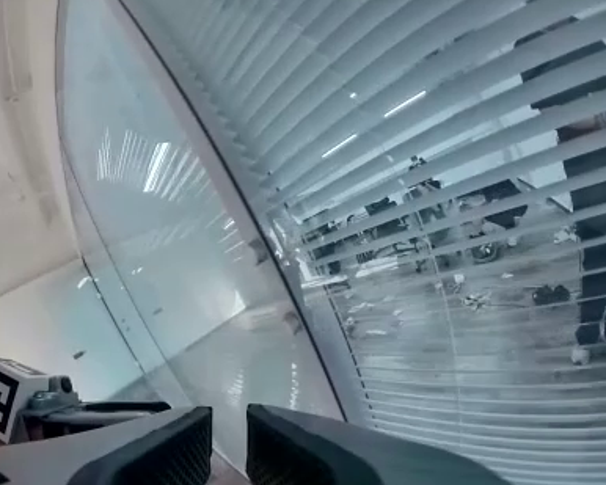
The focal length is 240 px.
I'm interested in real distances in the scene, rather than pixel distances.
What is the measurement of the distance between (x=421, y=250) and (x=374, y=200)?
0.219ft

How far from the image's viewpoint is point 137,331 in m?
1.341

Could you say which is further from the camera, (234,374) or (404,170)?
(234,374)

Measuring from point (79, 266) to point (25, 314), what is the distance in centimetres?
127.4

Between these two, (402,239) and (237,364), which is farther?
(237,364)

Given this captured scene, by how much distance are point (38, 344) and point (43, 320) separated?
1.336ft

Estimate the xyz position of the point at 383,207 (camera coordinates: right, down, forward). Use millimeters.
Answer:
(81, -35, 248)

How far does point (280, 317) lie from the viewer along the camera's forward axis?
1.131 feet

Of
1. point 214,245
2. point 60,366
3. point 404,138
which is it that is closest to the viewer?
point 404,138

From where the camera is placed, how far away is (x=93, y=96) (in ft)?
1.620

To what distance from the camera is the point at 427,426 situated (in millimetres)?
274

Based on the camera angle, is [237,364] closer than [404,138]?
No

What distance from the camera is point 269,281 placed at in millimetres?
329

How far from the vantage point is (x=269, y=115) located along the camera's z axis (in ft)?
0.928

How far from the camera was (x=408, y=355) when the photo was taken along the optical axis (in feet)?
0.894

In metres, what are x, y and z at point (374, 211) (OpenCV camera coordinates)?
(0.073, -0.033, 0.254)

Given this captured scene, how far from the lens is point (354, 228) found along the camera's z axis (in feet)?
0.893

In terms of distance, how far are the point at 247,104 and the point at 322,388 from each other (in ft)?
1.381

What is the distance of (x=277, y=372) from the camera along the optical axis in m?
0.407

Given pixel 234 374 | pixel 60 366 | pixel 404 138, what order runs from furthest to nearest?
1. pixel 60 366
2. pixel 234 374
3. pixel 404 138

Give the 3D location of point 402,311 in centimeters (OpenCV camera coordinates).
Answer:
(11.5, 7.3, 26.6)

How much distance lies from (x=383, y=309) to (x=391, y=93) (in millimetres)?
220

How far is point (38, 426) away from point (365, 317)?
0.372m
